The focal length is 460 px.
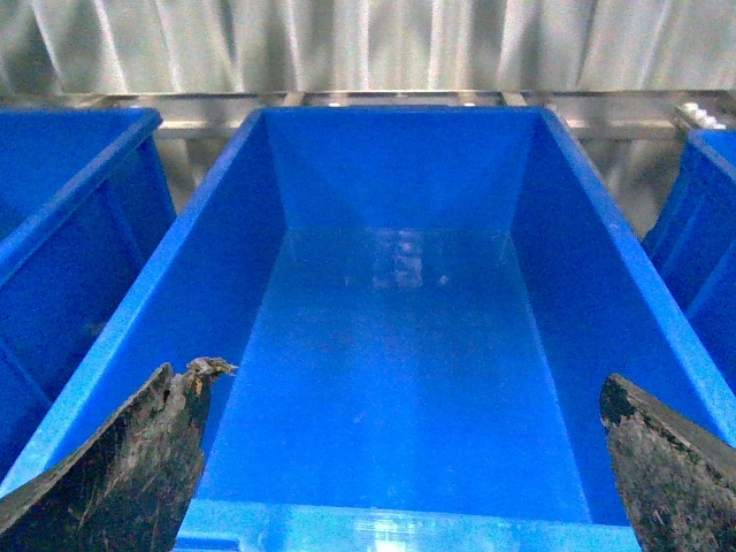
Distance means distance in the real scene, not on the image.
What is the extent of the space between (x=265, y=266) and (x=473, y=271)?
0.26 m

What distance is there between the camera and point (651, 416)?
0.08 meters

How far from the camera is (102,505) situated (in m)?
0.07

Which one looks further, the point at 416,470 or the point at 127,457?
the point at 416,470

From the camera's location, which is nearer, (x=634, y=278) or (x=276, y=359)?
(x=634, y=278)

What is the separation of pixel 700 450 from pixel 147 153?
0.55 metres

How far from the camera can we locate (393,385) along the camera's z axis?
451 mm

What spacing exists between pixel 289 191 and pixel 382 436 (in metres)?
0.37

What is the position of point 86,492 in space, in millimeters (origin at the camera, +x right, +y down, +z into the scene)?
(-42, 31, 67)

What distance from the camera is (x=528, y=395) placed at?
43.8cm

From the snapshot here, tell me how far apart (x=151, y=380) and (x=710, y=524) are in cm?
9.5

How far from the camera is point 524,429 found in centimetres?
40.9

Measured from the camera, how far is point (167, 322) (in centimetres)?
32.4

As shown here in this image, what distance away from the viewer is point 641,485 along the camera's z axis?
0.277 ft

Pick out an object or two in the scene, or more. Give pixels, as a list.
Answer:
- empty single-rimmed blue crate (229, 288)

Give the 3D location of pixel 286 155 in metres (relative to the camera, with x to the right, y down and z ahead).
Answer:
(-0.109, -0.168, 0.611)

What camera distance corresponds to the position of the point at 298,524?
0.600 ft

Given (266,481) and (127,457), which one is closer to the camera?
(127,457)
